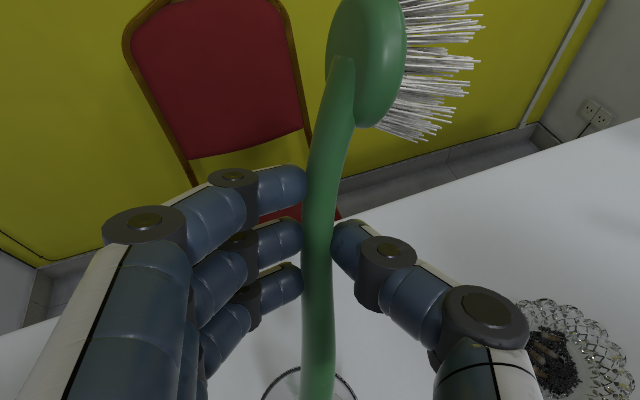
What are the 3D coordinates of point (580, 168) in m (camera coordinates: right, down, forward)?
(0.362, -0.044, 0.452)

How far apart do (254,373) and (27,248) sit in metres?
1.283

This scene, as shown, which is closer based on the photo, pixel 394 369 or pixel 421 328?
pixel 421 328

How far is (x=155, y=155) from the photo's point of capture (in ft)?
3.373

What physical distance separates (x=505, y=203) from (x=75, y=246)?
1433 millimetres

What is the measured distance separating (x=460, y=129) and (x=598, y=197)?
1011mm

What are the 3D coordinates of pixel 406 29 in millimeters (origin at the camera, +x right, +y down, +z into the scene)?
(24, -47, 90)

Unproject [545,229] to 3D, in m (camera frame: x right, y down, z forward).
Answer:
(0.278, 0.036, 0.402)

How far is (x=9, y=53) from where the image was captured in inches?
28.24

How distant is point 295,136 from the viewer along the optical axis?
1.134 meters

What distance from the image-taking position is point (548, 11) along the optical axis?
3.413ft

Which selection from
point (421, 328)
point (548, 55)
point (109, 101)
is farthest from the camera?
point (548, 55)

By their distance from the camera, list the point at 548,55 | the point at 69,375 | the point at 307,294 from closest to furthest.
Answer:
the point at 69,375, the point at 307,294, the point at 548,55

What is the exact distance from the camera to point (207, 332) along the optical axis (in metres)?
0.105

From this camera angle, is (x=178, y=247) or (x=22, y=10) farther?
(x=22, y=10)

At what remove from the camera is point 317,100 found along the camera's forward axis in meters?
1.046

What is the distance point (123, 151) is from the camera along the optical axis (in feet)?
3.230

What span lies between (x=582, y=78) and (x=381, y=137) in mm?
780

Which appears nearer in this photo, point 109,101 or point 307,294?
point 307,294

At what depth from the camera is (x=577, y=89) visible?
4.119 feet

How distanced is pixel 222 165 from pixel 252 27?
0.541m

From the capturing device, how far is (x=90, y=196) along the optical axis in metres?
1.077

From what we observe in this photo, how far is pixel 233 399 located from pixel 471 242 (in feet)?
1.046
